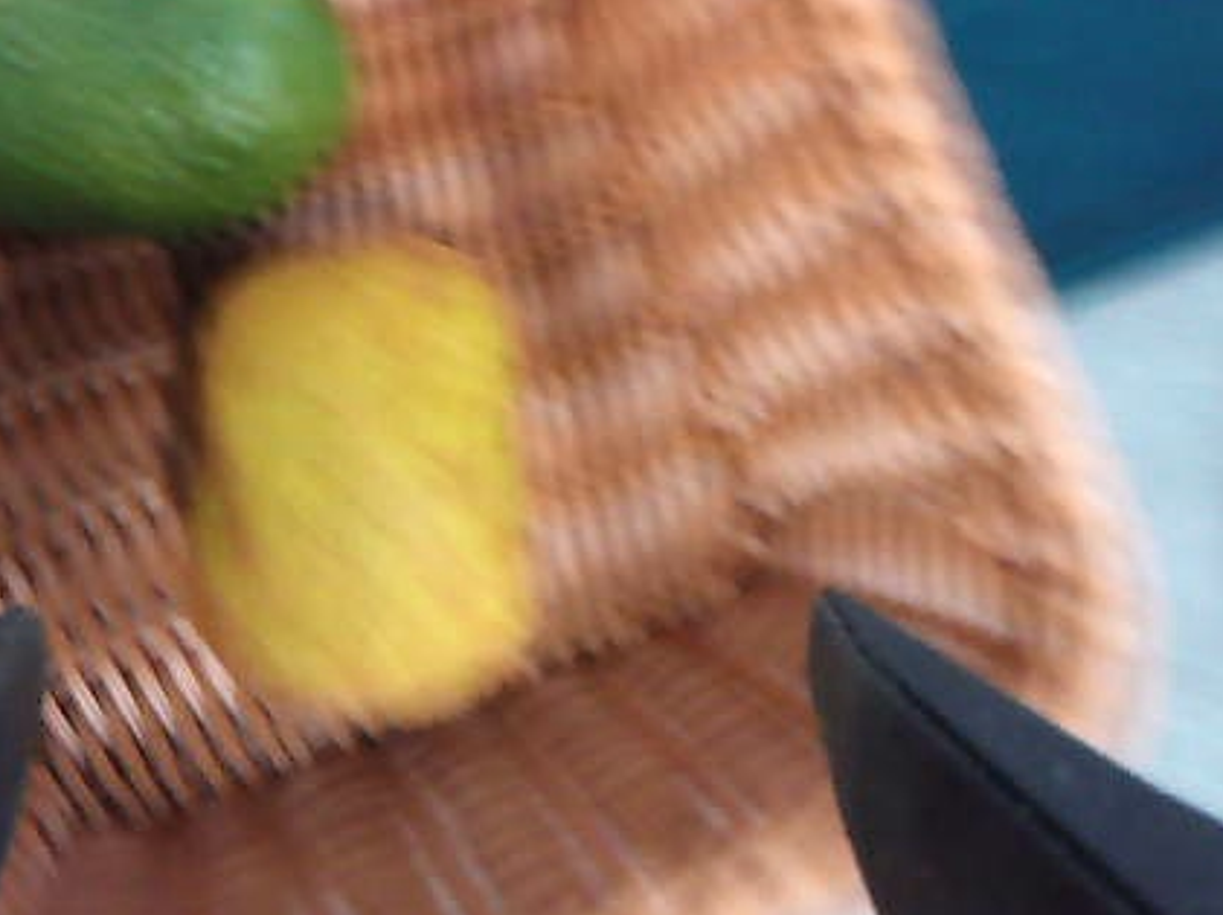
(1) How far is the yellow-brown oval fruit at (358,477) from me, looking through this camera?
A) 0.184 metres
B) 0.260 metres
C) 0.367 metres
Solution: A
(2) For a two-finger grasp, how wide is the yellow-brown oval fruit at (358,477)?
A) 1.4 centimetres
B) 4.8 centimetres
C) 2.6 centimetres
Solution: B
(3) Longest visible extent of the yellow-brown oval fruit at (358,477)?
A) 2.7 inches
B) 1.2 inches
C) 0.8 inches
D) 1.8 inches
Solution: A
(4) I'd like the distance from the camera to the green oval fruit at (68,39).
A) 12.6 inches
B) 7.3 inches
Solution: B
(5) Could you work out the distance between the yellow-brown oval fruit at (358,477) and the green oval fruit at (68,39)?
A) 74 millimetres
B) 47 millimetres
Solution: A
